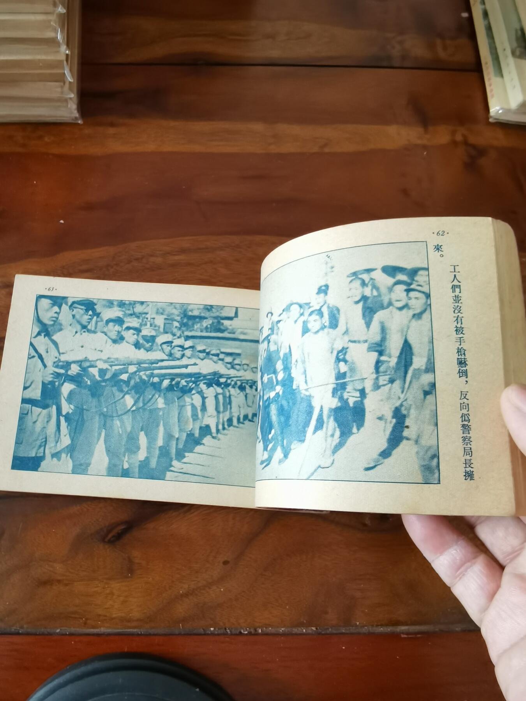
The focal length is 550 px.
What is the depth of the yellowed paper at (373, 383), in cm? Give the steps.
Edge pixels: (390, 220), (390, 513)
Actual size ~ 10.9 cm
Apparent size = 513 - 220 = 293 px
Depth = focal length * actual size / apparent size = 550 * 10.9 / 293 = 20.5 cm
